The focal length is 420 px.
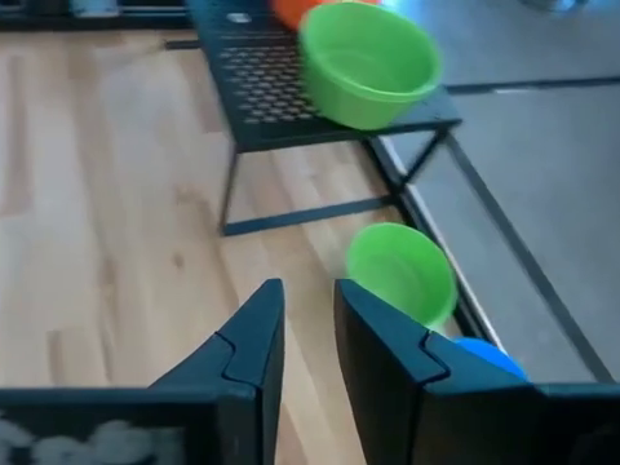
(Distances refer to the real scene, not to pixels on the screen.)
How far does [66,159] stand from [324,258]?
0.308 meters

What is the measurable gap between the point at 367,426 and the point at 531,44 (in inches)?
125.25

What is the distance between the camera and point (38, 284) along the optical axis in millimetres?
371

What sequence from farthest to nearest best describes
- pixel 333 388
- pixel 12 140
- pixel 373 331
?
pixel 12 140
pixel 333 388
pixel 373 331

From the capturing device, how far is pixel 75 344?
35.7cm

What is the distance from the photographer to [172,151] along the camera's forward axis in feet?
1.603

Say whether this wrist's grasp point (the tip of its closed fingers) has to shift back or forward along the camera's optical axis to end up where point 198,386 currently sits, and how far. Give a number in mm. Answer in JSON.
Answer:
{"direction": "back", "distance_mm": 54}

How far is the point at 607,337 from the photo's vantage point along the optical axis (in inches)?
64.83

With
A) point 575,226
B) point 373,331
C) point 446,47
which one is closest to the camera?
point 373,331

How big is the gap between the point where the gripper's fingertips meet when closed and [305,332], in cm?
32.7

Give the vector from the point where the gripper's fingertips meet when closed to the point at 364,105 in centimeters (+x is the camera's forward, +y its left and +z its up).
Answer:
(22.1, -4.0, 11.7)

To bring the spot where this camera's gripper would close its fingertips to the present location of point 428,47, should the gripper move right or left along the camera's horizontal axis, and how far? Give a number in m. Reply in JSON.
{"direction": "right", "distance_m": 0.101}

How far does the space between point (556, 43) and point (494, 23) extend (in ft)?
1.423

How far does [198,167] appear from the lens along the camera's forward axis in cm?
48.9

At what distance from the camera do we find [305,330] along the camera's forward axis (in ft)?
1.400

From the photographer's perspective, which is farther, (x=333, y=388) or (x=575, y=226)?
(x=575, y=226)

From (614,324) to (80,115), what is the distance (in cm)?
194.5

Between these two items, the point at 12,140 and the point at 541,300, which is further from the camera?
the point at 541,300

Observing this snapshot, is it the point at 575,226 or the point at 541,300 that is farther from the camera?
the point at 575,226

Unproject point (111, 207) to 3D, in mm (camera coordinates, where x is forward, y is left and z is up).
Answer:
(431, 211, 27)

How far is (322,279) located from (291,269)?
1.41 inches

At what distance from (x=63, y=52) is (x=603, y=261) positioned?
6.848ft

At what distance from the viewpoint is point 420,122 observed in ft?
1.311

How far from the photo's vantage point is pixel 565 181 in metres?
2.069

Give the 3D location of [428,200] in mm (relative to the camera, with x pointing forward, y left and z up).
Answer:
(1740, -474, 129)

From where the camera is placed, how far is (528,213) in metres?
1.878

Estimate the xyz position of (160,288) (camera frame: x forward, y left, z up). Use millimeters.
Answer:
(404, 147, -55)
